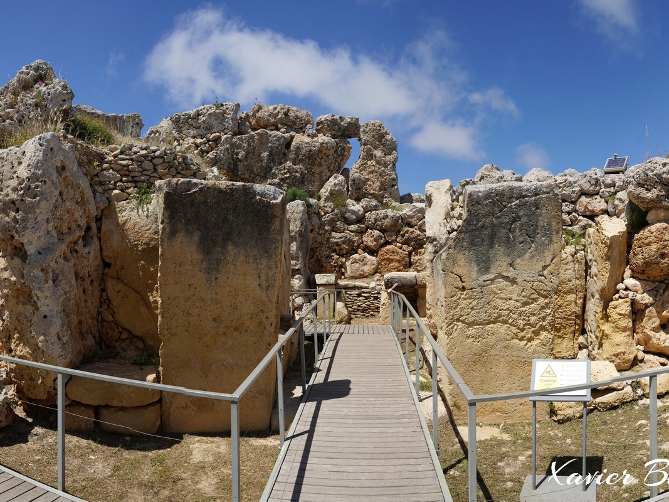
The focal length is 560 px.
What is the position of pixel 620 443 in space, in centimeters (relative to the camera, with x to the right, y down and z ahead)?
(285, 192, 528)

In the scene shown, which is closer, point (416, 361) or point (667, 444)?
point (667, 444)

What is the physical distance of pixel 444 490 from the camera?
416 cm

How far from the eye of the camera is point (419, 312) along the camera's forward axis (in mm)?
12362

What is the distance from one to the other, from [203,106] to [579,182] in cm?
1154

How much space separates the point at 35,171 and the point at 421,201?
1145cm

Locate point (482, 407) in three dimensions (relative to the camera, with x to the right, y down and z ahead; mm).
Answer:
(1768, 1868, 6489)

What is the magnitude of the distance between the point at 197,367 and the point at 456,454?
3.30 meters

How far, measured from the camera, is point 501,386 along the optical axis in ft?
21.3

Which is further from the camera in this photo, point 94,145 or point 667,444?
point 94,145

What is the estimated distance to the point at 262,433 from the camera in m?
7.12

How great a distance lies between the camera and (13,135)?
29.4 feet

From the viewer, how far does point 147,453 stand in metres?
6.84

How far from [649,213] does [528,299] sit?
1913 mm

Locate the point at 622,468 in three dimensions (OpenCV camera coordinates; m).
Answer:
(2.62, 1.98, 4.80)

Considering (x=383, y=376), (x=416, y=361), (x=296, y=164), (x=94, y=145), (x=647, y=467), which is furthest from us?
(x=296, y=164)

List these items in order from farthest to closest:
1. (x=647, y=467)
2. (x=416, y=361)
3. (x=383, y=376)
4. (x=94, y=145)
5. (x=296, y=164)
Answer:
1. (x=296, y=164)
2. (x=94, y=145)
3. (x=383, y=376)
4. (x=416, y=361)
5. (x=647, y=467)

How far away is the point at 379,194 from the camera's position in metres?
16.7

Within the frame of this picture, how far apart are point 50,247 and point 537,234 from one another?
6069 mm

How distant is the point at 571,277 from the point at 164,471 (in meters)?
5.16

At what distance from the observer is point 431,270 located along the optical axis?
7.58 metres

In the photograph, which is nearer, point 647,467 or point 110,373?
point 647,467

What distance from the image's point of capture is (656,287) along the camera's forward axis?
21.5ft
